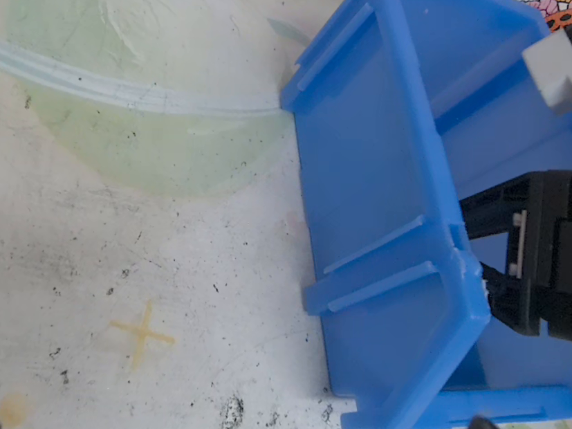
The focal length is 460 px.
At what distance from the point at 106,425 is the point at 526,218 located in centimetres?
20.8

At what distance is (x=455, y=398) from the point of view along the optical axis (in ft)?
0.809

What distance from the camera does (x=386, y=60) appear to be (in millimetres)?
246

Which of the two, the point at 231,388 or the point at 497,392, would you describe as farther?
the point at 497,392

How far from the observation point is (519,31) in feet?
1.104

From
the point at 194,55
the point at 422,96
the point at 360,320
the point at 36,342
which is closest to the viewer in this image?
the point at 36,342

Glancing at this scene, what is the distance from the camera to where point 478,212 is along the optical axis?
25.1cm

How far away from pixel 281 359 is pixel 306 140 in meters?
0.136

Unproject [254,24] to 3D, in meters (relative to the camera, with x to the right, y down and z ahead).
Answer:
(-0.026, -0.139, 0.355)

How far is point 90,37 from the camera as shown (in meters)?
0.275

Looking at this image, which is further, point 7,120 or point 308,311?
point 308,311

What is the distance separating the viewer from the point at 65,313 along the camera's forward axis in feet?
0.701

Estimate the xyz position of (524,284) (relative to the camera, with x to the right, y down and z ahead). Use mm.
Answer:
(102, 27, 217)

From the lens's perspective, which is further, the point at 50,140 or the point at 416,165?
the point at 50,140

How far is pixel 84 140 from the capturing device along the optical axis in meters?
0.249

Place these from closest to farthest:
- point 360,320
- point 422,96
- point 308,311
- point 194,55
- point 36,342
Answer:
point 36,342, point 422,96, point 360,320, point 308,311, point 194,55

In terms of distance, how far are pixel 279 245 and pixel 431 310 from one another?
0.109 meters

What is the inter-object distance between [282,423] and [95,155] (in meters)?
0.168

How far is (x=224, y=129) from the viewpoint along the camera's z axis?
303 mm

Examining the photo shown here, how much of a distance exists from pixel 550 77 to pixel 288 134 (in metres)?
0.156

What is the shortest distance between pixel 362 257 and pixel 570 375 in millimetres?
150

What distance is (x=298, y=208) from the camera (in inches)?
12.20

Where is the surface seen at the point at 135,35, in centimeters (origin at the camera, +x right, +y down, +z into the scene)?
(-10.0, -11.1, 29.3)
